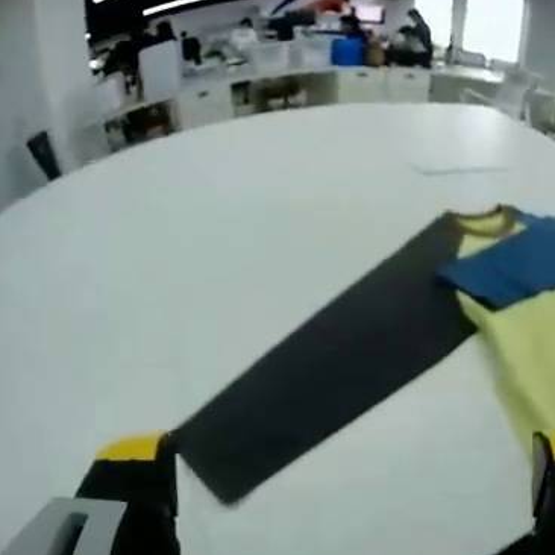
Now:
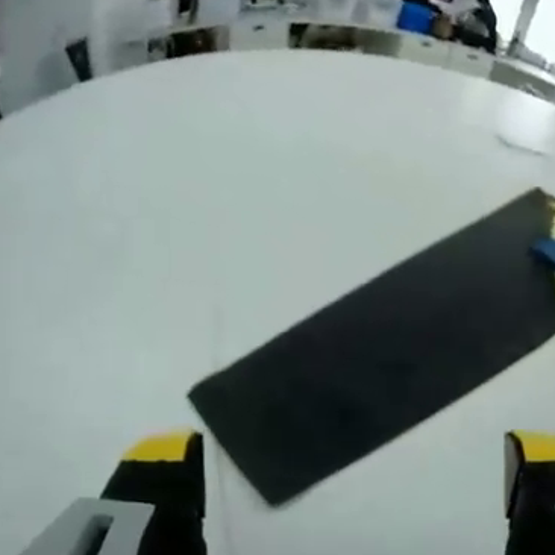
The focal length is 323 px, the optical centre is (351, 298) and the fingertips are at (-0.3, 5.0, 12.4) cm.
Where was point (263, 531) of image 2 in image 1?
[224, 527]
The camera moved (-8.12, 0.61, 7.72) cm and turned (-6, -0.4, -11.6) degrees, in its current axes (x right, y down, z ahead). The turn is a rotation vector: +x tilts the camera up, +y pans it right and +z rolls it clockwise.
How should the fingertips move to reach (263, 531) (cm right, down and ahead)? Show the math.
In image 1: (224, 527)
Lens distortion: too large to triangulate
Depth by eye ≈ 13.6 cm
Right of the camera ≈ -4.8 cm
Down from the camera ≈ 12.6 cm
Offset = (right, down, depth) − fingertips = (-4.8, 12.6, 13.6) − (-0.3, 5.0, 12.4) = (-4.5, 7.6, 1.2) cm
If I closed now, would that point be between the fingertips? no
